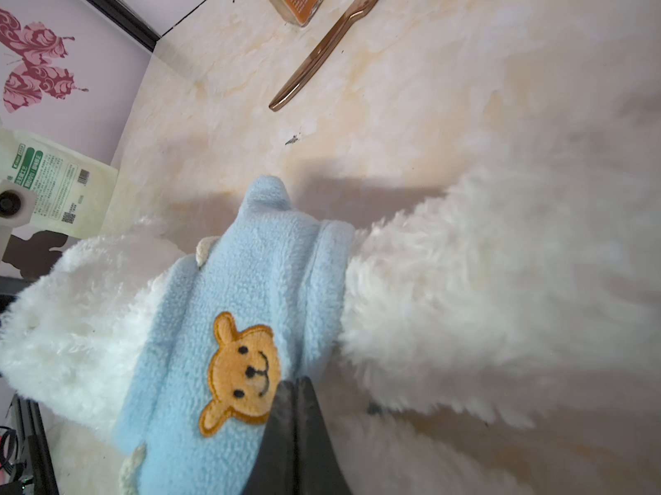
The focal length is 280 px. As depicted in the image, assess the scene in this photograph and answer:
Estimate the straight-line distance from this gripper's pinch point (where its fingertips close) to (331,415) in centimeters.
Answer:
1.9

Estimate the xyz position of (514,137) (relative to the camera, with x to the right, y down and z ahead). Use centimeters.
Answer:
(8.7, -5.0, 14.5)

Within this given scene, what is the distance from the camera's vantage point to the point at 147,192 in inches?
14.87

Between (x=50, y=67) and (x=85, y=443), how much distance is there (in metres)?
0.645

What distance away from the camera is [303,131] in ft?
0.741

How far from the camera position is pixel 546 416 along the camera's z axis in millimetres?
116

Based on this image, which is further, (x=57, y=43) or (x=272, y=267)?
(x=57, y=43)

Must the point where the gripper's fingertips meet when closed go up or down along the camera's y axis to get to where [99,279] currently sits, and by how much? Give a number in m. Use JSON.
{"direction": "up", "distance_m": 0.030}

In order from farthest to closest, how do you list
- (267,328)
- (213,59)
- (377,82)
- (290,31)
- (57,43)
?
(57,43)
(213,59)
(290,31)
(377,82)
(267,328)

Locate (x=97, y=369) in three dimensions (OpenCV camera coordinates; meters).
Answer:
(-0.113, 0.056, 0.124)

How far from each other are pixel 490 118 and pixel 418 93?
4.7 centimetres

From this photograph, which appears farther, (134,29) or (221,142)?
(134,29)

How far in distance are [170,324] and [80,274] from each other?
7.2 centimetres

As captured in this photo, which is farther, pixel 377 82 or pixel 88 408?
pixel 377 82

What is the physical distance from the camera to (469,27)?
172 mm

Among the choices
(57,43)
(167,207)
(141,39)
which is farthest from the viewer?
(141,39)

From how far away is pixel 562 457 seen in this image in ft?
0.370

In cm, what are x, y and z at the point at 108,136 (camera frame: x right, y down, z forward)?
(-51.0, -23.9, 56.8)

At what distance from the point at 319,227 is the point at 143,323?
94mm

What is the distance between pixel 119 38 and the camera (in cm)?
55.8

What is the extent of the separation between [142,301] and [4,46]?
69.4 centimetres

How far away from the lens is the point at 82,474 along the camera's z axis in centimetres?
28.2

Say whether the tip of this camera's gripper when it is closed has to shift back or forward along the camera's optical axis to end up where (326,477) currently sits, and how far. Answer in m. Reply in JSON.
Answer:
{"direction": "back", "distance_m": 0.036}

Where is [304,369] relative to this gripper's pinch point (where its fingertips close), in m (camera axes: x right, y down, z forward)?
(0.004, -0.007, 0.001)

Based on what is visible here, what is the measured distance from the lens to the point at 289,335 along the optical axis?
9.8cm

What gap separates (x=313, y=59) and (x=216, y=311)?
0.223 m

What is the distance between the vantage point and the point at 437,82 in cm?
17.3
